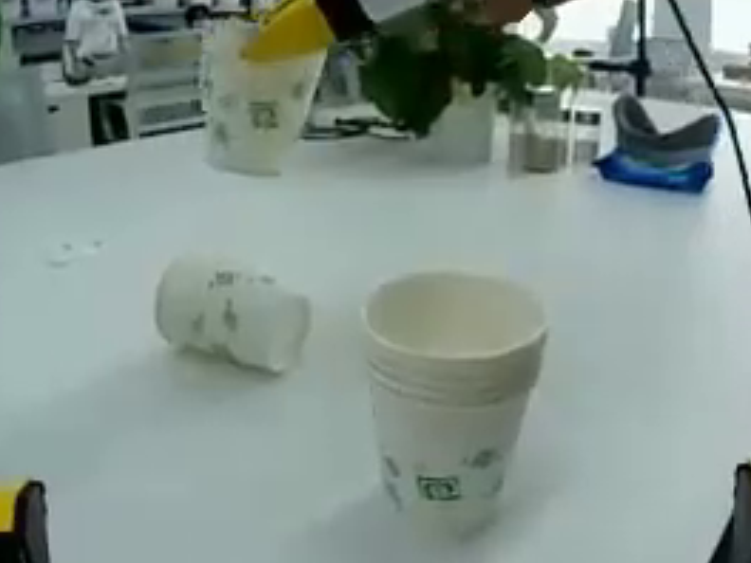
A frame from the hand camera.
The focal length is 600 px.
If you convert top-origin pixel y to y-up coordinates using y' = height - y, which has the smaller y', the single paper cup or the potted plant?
The single paper cup.

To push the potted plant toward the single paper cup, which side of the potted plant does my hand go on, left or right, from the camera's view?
Right.

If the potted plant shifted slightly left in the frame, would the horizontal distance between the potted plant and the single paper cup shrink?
Yes.

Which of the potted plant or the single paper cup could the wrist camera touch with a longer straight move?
The potted plant.

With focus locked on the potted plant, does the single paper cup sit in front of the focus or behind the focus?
In front of the focus.

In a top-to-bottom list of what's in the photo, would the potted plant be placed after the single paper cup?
No.

